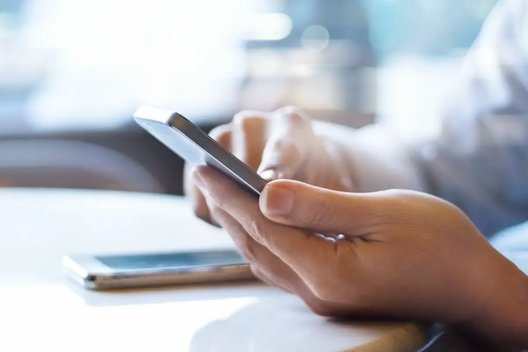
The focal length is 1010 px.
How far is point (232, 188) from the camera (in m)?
0.584
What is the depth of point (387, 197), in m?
0.573
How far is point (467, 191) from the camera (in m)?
0.833
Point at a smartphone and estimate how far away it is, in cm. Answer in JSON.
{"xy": [155, 269], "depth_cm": 65.2}
